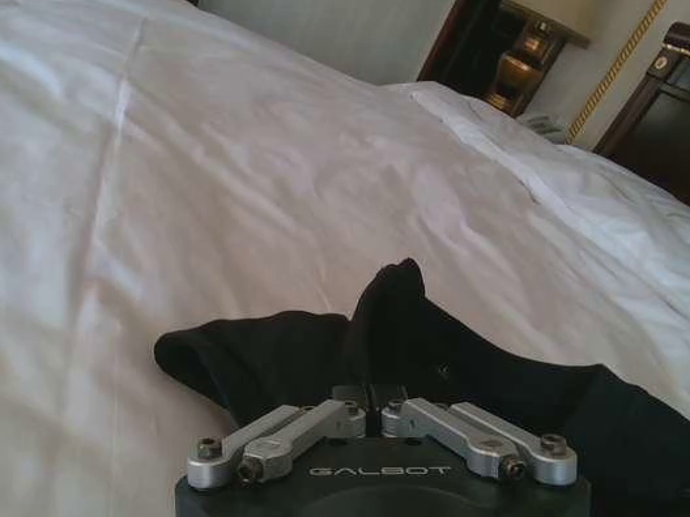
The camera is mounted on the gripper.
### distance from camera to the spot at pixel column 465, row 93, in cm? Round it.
357

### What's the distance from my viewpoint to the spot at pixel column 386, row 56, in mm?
3507

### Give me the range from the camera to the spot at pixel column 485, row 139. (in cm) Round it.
128

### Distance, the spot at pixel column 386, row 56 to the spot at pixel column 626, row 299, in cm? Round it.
310

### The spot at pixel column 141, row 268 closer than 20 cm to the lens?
No

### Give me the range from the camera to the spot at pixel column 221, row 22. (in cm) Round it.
115

